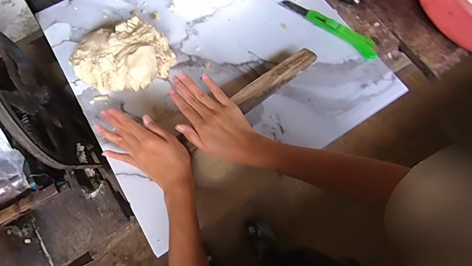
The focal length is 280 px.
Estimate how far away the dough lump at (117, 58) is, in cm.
46.9
